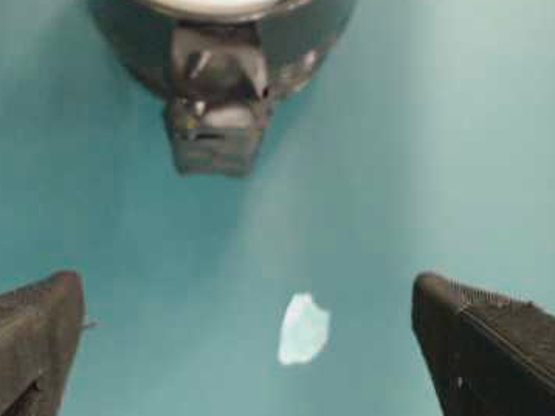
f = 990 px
Input: Width of the scrap located at (x=303, y=328) please. (Unit: cm) Answer in JSON.
Output: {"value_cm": 1.3}
Input: Tell me how far into the scene the holder located at (x=217, y=36) sits, measured from the camera. (Unit: cm) Answer in JSON.
Output: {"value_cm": 20.9}
Input: How long is the scrap located at (x=303, y=328), in cm? Answer in JSON.
Output: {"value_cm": 1.9}
Input: I want to know how far the scrap located at (x=303, y=328) is from the holder located at (x=217, y=36). (Unit: cm) Answer in JSON.
Output: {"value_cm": 8.5}
